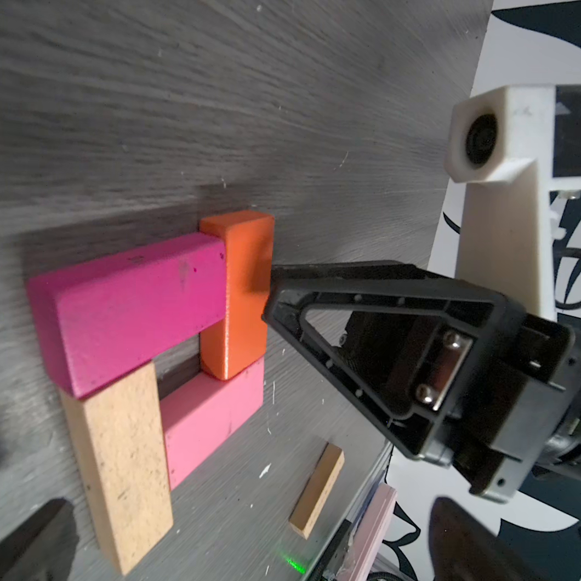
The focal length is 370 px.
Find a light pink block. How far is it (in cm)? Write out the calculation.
Position in the image: (207, 430)
Edges: (165, 446), (261, 357)
Size in the image = √((261 − 165)² + (446 − 357)²) = 131 px
Actual size ≈ 5.7 cm
Depth = focal length × actual size ÷ size in the image = 370 × 5.7 ÷ 131 = 16.1 cm
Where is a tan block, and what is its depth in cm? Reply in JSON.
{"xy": [125, 465], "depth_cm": 11.9}
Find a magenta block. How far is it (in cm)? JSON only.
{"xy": [133, 311], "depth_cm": 10.3}
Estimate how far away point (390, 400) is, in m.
0.137
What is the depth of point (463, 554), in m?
0.079
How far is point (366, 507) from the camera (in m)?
0.586
